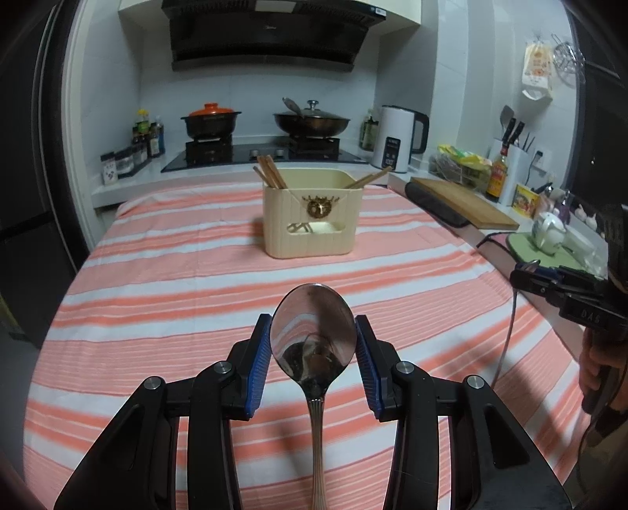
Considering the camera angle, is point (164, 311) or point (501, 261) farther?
point (501, 261)

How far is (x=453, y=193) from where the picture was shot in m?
0.614

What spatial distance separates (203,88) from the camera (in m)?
0.889

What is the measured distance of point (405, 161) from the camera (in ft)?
2.570

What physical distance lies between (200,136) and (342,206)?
2.424 feet

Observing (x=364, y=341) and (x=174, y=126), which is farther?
(x=174, y=126)

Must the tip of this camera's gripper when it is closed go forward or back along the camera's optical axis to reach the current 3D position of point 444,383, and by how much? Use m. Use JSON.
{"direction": "back", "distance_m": 0.060}

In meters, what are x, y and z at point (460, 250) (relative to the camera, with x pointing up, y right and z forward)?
(0.020, 0.331, 0.466)

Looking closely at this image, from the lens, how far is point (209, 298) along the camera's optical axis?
0.319m

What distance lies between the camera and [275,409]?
0.204 metres

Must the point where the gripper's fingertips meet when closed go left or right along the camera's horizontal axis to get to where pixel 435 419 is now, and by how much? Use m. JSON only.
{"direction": "right", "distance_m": 0.035}

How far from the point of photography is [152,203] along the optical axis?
558mm

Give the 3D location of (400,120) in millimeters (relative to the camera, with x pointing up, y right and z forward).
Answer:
(479, 303, 694)

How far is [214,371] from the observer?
0.073 metres

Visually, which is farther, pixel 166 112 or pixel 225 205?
pixel 166 112

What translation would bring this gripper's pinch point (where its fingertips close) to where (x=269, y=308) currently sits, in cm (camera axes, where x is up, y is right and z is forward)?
(-3.1, -5.6, 18.6)

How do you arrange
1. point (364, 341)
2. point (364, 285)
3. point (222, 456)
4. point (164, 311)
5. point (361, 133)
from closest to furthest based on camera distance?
point (222, 456) < point (364, 341) < point (164, 311) < point (364, 285) < point (361, 133)

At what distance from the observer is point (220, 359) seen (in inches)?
9.63

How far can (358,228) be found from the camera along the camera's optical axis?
52.0 centimetres

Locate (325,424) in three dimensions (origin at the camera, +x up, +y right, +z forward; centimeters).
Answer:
(-15.9, 1.3, 19.5)

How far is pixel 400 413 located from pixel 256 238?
42.8cm

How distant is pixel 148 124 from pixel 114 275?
2.955ft

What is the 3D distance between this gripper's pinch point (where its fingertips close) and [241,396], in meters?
0.068

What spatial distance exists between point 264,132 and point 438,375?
125.8 cm

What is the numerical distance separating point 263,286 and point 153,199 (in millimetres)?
475

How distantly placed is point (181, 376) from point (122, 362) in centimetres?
8.8

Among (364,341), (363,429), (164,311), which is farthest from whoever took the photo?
(164,311)
